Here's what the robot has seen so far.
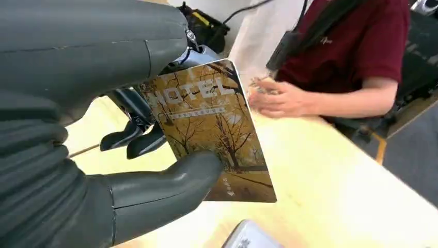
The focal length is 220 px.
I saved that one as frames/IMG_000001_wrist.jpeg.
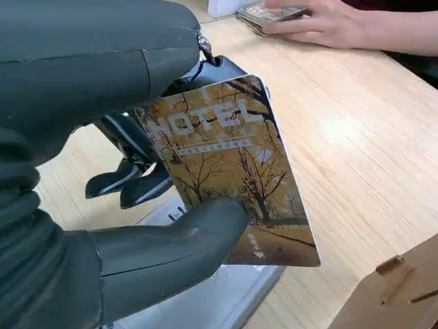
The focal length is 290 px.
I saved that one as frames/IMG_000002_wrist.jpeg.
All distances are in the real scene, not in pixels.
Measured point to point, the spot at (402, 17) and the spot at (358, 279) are 14 inches apart.
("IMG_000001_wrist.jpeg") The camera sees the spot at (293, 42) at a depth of 14 inches.
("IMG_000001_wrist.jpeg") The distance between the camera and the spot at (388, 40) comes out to 19 inches.
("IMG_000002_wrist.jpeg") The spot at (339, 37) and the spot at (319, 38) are 1 inch apart.
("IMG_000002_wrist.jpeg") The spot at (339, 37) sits 15 inches from the camera.
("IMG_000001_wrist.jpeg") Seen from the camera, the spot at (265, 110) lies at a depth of 18 inches.
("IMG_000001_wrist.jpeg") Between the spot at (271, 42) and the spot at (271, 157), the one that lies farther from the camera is the spot at (271, 42).
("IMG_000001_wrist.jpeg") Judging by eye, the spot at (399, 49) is 19 inches from the camera.
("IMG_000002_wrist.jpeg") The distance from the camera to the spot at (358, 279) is 7 inches.
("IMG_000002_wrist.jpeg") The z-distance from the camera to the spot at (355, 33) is 14 inches.
